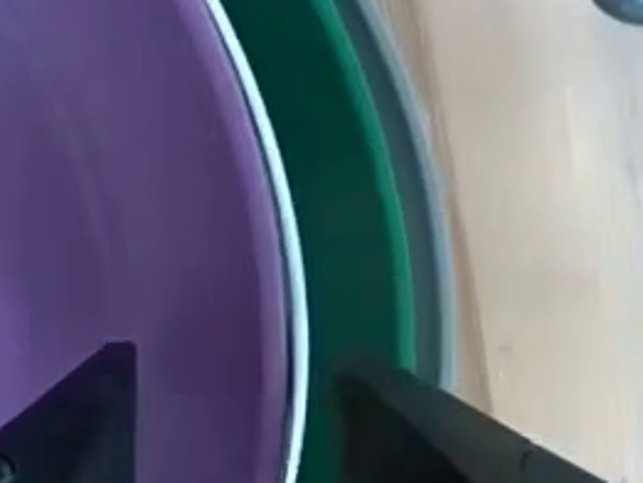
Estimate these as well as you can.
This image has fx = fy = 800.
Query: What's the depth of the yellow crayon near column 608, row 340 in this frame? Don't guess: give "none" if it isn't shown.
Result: none
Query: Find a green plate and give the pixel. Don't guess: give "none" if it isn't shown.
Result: column 348, row 173
